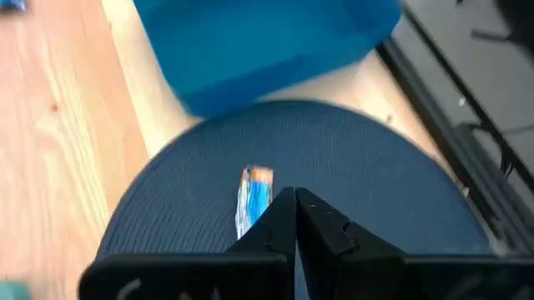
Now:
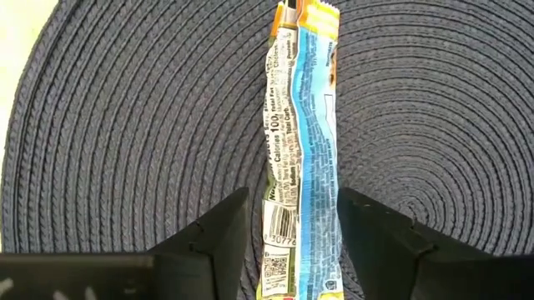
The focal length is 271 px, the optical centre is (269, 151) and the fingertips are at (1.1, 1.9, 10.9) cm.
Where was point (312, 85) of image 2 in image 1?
[260, 202]
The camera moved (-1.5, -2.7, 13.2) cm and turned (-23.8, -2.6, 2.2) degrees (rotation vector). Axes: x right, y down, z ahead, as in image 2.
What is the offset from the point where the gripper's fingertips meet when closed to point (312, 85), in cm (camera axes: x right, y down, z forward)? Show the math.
Match in image 1: (260, 202)
Lens distortion: small
With the camera's turn undone = (260, 202) rotated by (23.8, 2.6, -2.2) degrees = (272, 88)
Shift in x = 272 - 312 = -40 px
Pixels from centre = 272 - 269 = 3 px
Depth = (focal length * move right - pixels from centre * move ahead) / shift = (271 * (-1.5) - 3 * 13.2) / (-40) = (-406.5 - 39.6) / (-40) = -446.1 / (-40) = 11.2 cm
Right of the camera = (x - centre x) * depth / focal length = (312 - 269) * 11.2 / 271 = 1.8 cm
Down from the camera = (y - centre y) * depth / focal length = (85 - 151) * 11.2 / 271 = -2.7 cm
From the fingertips = (right, down, depth) - fingertips = (1.8, -2.7, 11.2) - (1.1, 1.9, 10.9) = (0.7, -4.6, 0.3) cm
Between the fingers? no
